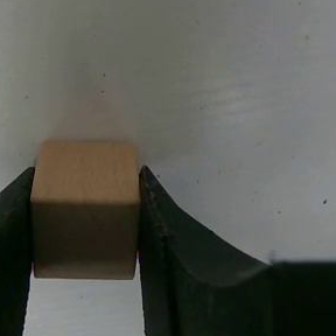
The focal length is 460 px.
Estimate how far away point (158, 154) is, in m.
0.151
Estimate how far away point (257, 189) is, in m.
0.162
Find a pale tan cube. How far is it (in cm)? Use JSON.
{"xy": [85, 207], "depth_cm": 12.2}
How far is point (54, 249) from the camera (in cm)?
12.6
